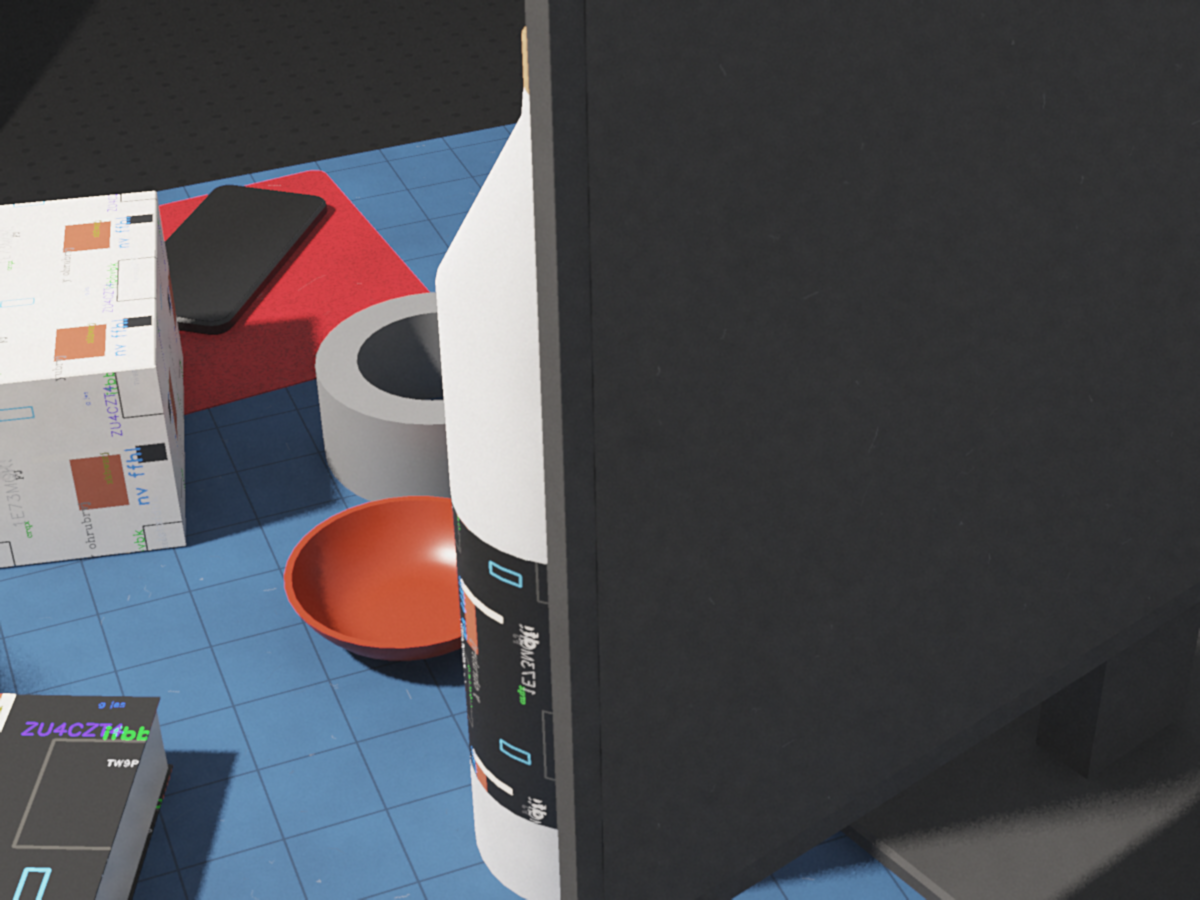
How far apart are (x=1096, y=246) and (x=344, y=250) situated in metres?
0.601

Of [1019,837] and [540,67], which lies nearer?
[540,67]

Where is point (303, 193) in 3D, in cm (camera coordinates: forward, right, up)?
(113.9, -16.7, 14.4)

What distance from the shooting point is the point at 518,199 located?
57.7 centimetres

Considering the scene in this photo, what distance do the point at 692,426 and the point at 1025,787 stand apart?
0.312m

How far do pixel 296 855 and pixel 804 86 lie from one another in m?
0.389

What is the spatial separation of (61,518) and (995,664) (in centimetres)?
42.3

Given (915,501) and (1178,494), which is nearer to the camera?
(915,501)

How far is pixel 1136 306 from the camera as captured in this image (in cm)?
59.9

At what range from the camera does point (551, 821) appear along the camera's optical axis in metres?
0.687

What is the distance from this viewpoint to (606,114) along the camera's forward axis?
1.405ft

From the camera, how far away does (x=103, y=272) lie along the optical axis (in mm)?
895

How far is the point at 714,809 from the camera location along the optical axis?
0.576 metres

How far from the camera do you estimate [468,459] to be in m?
0.620

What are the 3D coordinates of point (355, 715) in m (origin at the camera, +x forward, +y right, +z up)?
(0.796, -0.096, -0.105)

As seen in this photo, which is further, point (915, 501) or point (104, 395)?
point (104, 395)

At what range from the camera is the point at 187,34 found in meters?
3.433
